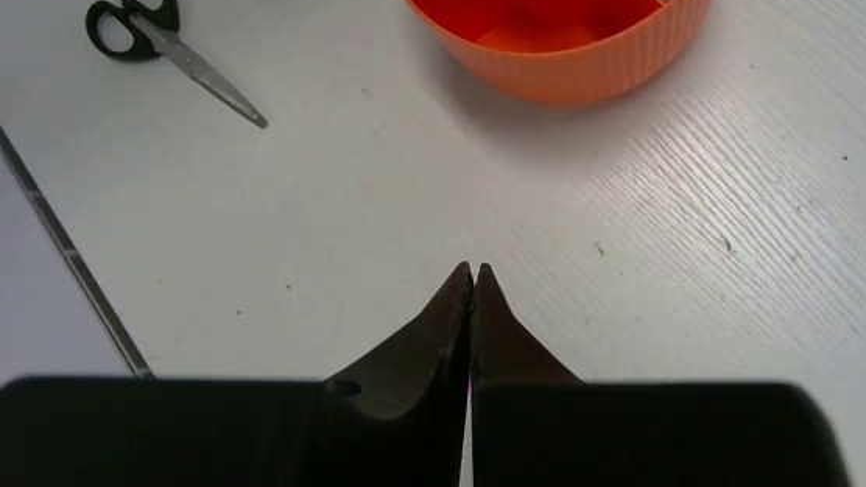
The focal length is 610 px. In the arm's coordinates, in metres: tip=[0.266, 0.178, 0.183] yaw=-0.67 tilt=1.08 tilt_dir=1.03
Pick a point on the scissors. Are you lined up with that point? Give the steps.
Scissors: at (153, 28)
Where the gripper would land if lowered straight down: (563, 300)
Error right in the image ≈ -0.265 m
Error up in the image ≈ 0.173 m
Image right, in the arm's axes = (cos(yaw), sin(yaw)) = (cos(-0.67), sin(-0.67)) = (0.784, -0.621)
Image up, in the arm's axes = (-sin(yaw), cos(yaw)) = (0.621, 0.784)
Move = error right * image right + error up * image up = -0.265 * (0.784, -0.621) + 0.173 * (0.621, 0.784) = (-0.100, 0.300) m
New position = tip + move = (0.266, 0.178) + (-0.100, 0.300) = (0.166, 0.478) m
Length of the move = sqrt((-0.100)^2 + 0.300^2) = 0.316 m
Lined up (within 0.02 m)? 0.316 >= 0.02, so no
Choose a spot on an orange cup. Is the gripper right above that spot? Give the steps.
Orange cup: at (541, 7)
Where the gripper would land if lowered straight down: (563, 300)
Error right in the image ≈ -0.004 m
Error up in the image ≈ 0.139 m
Image right, in the arm's axes = (cos(yaw), sin(yaw)) = (cos(-0.67), sin(-0.67)) = (0.784, -0.621)
Image up, in the arm's axes = (-sin(yaw), cos(yaw)) = (0.621, 0.784)
Move = error right * image right + error up * image up = -0.004 * (0.784, -0.621) + 0.139 * (0.621, 0.784) = (0.083, 0.111) m
New position = tip + move = (0.266, 0.178) + (0.083, 0.111) = (0.349, 0.289) m
Length of the move = sqrt(0.083^2 + 0.111^2) = 0.139 m
Lined up (within 0.02 m)? 0.139 >= 0.02, so no
